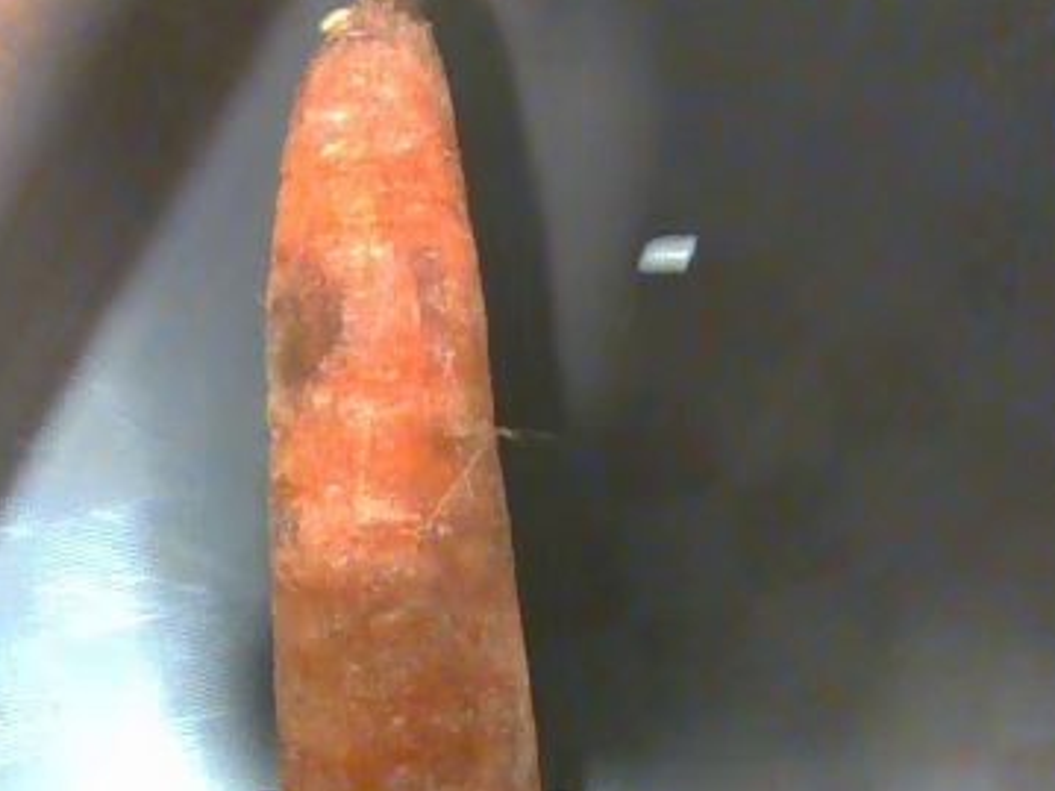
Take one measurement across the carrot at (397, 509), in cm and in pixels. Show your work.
Actual span ≈ 2.1 cm
Edge pixels: (270, 516), (502, 505)
Span in pixels = √((502 - 270)² + (516 - 505)²) = 232 px
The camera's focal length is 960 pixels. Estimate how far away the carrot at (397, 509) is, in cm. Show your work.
Depth = focal length · actual span / span in pixels = 960 · 2.1 / 232 = 8.7 cm
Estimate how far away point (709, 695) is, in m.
0.11
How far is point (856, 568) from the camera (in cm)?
11.0
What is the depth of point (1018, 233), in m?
0.10
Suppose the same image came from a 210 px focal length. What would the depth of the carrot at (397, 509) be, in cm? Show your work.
Depth = focal length · actual span / span in pixels = 210 · 2.1 / 232 = 1.9 cm
